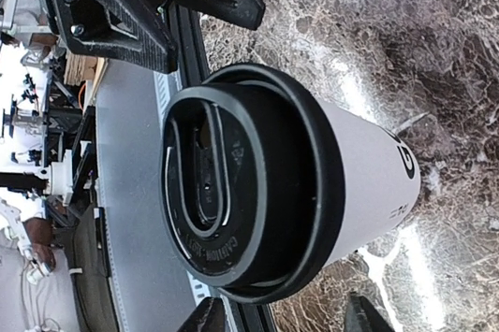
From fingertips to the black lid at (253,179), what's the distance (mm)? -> Roughly 45 millimetres.
